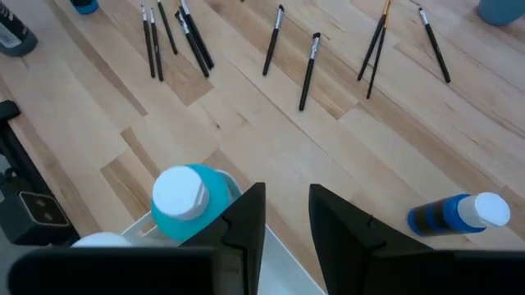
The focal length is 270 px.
Compute the left/right, up/down and forward/back components of the move to the white tray seen at [271, 262], in the hand frame. [centimeters] Answer in a sentence.
The move that takes the tool tip to the white tray seen at [271, 262], in its own frame, is 0.3 centimeters left, 15.6 centimeters down and 12.5 centimeters forward.
Which way should you move, and how far in each direction, so you point directly at the teal bottle seen at [184, 201], in centimeters? Answer in a sentence.
In the wrist camera view, aligning the jaws with the teal bottle seen at [184, 201] takes a move of 5.2 centimeters left and 2.0 centimeters down.
If the hand keeps moving straight where it points, how far until the fingertips are level with the teal bottle seen at [184, 201], in centimeters? Answer in a sentence.
The axial distance from the jaws to the teal bottle seen at [184, 201] is 2.6 centimeters.
